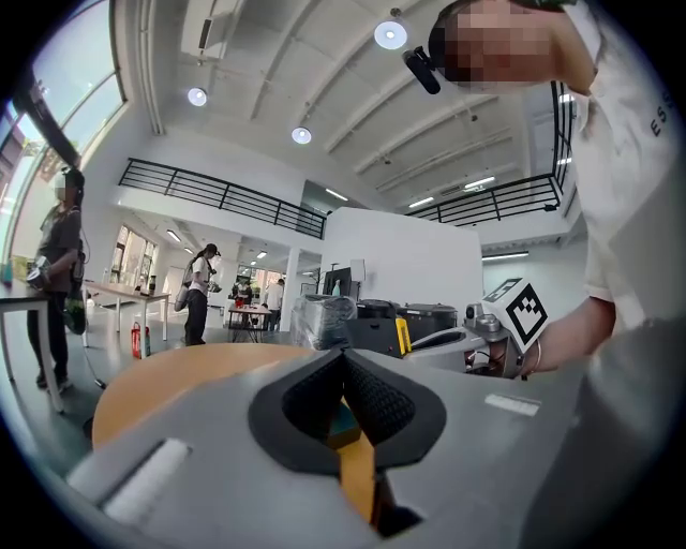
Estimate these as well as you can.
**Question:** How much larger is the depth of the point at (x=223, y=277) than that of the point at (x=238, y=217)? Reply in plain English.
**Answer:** Subtracting the depth of the point at (x=238, y=217) from that of the point at (x=223, y=277) gives 269 centimetres.

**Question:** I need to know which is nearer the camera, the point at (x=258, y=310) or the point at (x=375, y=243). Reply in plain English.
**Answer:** Of the point at (x=258, y=310) and the point at (x=375, y=243), the one in front from the camera's view is the point at (x=258, y=310).

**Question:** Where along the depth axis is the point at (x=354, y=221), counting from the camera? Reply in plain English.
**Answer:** In camera coordinates, the point at (x=354, y=221) has a depth of 372 centimetres.

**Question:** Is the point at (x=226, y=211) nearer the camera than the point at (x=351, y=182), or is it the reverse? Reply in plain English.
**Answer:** For the point at (x=226, y=211) versus the point at (x=351, y=182), closer to the camera is the point at (x=226, y=211).

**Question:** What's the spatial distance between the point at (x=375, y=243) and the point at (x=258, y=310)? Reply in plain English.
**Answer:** Measured in 3D, the distance from the point at (x=375, y=243) to the point at (x=258, y=310) is 235 centimetres.

